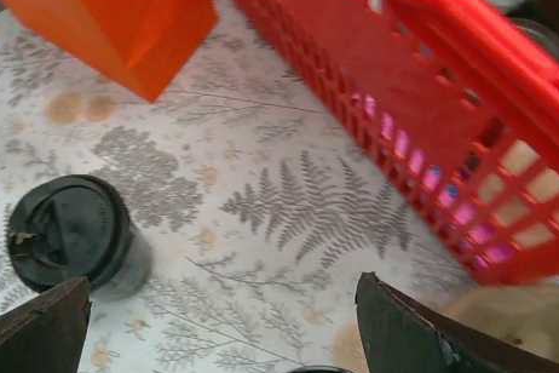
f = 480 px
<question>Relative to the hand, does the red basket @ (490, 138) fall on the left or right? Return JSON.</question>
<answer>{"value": "right"}</answer>
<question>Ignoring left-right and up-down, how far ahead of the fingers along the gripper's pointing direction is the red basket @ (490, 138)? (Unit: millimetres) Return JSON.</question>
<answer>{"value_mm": 81}</answer>
